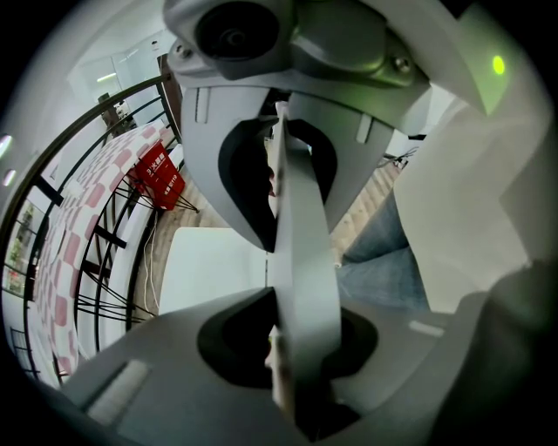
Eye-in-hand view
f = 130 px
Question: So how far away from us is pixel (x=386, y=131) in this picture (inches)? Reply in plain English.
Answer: Seen from the camera, pixel (x=386, y=131) lies at a depth of 1.5 in.

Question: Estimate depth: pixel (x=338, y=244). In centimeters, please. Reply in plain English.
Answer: The camera sees pixel (x=338, y=244) at a depth of 94.7 cm.

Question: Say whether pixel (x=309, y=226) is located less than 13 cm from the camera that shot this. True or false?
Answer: true

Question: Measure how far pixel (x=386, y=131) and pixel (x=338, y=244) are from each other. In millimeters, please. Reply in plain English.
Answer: The distance of pixel (x=386, y=131) from pixel (x=338, y=244) is about 1009 mm.

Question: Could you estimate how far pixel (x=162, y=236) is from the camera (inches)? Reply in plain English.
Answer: Measured from the camera, pixel (x=162, y=236) is 33.8 in away.

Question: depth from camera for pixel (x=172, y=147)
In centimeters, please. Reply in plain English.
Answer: In this image, the depth of pixel (x=172, y=147) is roughly 134.5 cm.

